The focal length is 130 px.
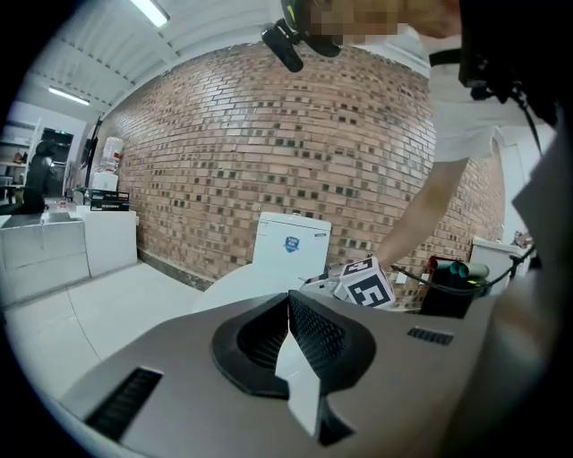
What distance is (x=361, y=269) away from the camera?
194mm

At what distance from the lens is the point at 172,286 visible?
81.8cm

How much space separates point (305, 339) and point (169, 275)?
4.566 ft

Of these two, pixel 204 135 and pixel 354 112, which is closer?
pixel 354 112

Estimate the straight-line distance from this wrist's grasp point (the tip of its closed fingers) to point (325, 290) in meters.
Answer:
0.154

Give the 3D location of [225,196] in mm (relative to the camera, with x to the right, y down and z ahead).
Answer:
(-413, -192, 834)

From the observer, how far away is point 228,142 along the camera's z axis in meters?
0.803

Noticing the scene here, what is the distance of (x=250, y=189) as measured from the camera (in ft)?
2.672

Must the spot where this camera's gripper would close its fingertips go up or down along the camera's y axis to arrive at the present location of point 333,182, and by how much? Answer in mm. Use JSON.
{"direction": "up", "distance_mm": 308}

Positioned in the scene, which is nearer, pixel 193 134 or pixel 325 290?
pixel 325 290

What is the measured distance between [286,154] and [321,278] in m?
0.761

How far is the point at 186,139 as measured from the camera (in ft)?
2.727

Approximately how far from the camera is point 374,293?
0.180m

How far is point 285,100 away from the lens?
0.745m

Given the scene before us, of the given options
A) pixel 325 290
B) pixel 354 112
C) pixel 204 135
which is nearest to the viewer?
pixel 325 290

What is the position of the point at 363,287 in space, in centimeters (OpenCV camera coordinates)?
(12.0, 9.9, 18.7)

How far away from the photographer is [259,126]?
77.6 cm

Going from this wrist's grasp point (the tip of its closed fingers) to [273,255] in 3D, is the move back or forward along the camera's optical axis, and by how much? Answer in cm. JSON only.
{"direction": "forward", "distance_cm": 51.6}

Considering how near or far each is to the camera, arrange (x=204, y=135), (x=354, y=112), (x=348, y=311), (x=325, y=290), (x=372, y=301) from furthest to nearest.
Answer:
1. (x=204, y=135)
2. (x=354, y=112)
3. (x=325, y=290)
4. (x=372, y=301)
5. (x=348, y=311)

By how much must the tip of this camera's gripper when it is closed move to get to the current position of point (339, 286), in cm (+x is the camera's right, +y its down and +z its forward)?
(8.1, 5.2, 10.2)

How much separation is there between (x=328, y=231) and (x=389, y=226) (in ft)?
1.622

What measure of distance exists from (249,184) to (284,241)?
44.8 cm

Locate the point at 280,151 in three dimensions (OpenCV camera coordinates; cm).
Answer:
(-4.5, -45.9, 77.9)

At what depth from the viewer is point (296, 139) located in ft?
2.503

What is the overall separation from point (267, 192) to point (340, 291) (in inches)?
27.78

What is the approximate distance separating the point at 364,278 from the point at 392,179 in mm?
868

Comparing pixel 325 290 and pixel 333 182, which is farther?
pixel 333 182
